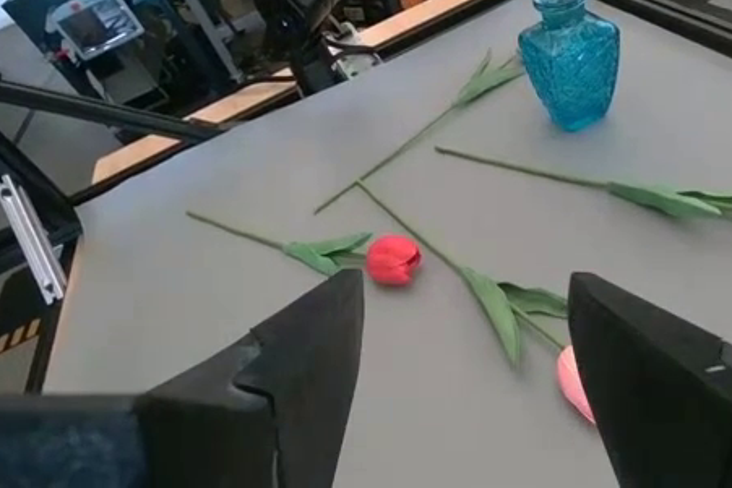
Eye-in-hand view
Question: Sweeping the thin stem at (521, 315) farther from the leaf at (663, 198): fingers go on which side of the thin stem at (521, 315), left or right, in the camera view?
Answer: right

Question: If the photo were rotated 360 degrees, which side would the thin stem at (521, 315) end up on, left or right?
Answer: right

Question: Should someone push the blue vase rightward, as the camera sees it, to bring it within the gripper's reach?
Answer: no

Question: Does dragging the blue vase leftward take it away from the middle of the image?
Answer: no

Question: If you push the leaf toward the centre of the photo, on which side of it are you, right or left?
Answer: right

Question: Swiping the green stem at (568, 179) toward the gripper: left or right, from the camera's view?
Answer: left

